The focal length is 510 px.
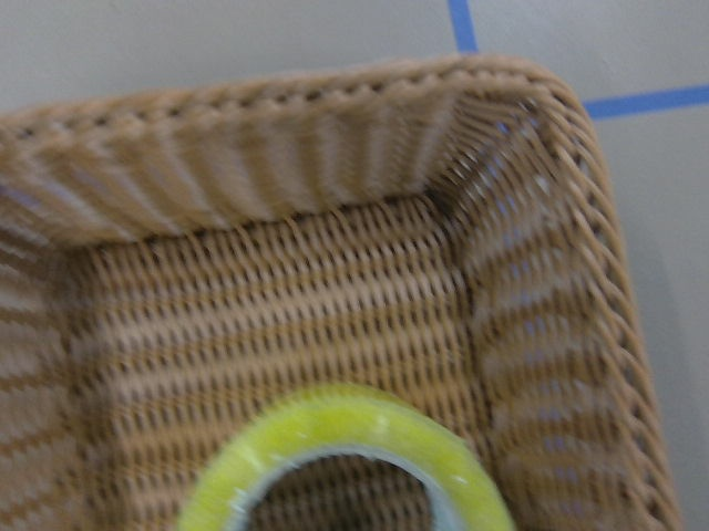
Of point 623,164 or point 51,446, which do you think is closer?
point 51,446

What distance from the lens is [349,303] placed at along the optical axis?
0.244m

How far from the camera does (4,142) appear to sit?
6.77 inches

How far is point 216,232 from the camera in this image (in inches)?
9.72

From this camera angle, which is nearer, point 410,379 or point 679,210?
point 410,379

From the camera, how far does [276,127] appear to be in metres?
0.183

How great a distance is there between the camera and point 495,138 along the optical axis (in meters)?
0.209

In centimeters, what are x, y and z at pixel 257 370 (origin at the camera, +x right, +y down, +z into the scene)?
(-4.5, 4.8, 23.9)

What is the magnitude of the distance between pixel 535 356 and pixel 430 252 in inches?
2.67

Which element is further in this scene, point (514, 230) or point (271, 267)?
point (271, 267)

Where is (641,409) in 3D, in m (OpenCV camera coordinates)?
(0.101, 0.050, 0.181)

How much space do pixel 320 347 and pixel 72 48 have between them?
0.199 m

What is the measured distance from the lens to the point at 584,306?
0.617ft

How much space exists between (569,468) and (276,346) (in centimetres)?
13.4

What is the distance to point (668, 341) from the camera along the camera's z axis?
25.1cm

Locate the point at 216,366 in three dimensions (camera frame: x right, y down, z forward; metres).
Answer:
(-0.064, 0.046, 0.238)

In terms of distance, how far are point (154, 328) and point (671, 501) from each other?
220 millimetres

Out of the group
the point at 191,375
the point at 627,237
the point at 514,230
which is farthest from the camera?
the point at 627,237

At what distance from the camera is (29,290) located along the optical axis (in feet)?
0.757

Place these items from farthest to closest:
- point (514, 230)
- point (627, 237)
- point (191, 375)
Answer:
point (627, 237)
point (191, 375)
point (514, 230)

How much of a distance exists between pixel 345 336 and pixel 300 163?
84 mm

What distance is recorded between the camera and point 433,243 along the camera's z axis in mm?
248

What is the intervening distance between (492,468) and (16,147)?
9.15 inches
